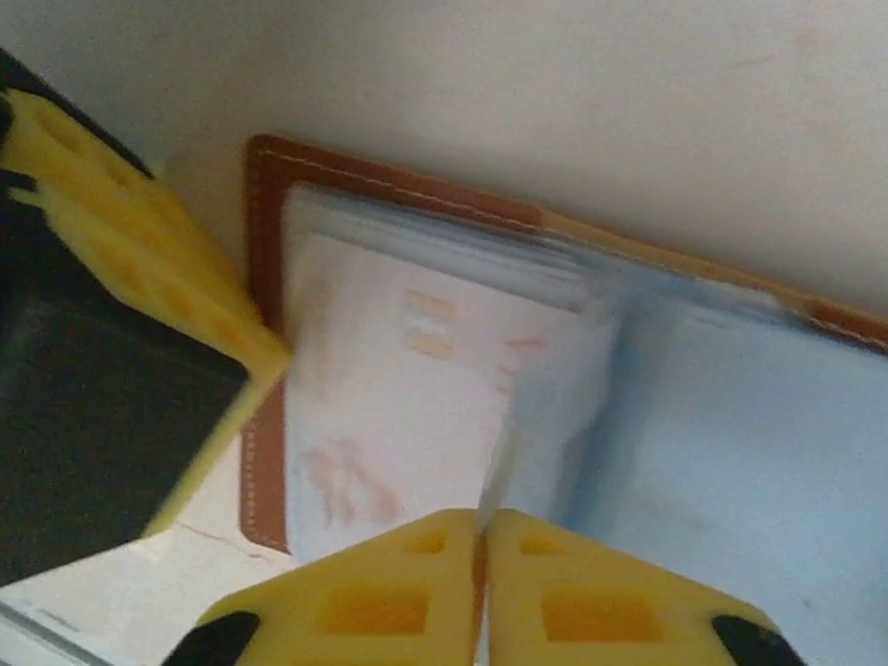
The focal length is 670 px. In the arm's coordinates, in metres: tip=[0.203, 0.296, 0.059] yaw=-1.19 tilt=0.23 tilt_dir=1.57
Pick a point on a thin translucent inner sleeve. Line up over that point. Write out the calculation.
Thin translucent inner sleeve: at (555, 394)
Spot straight below the gripper: (525, 404)
Gap right in the image ≈ 0.006 m
Gap up in the image ≈ 0.003 m
Image right, in the arm's axes = (cos(yaw), sin(yaw)) = (cos(-1.19), sin(-1.19)) = (0.372, -0.928)
Image up, in the arm's axes = (-sin(yaw), cos(yaw)) = (0.928, 0.372)
Move = gap right · image right + gap up · image up = 0.006 · (0.372, -0.928) + 0.003 · (0.928, 0.372) = (0.005, -0.004) m
Target = tip + move = (0.203, 0.296) + (0.005, -0.004) = (0.208, 0.292) m
Length of the move = √(0.005² + (-0.004)²) = 0.006 m
Lined up to begin with (within 0.02 m)? 0.006 < 0.02, so yes
